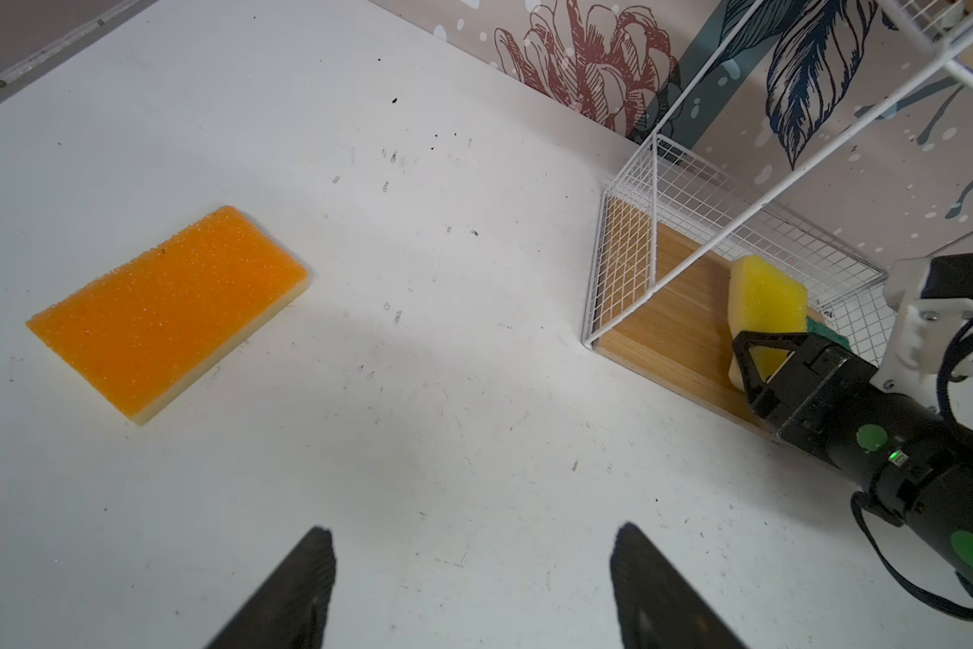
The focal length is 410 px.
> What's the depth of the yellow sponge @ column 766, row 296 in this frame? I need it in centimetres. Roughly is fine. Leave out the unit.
36
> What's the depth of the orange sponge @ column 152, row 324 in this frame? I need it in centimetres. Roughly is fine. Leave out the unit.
22
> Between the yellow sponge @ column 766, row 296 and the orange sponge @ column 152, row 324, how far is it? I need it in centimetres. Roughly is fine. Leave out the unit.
45
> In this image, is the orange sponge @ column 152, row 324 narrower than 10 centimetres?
Yes
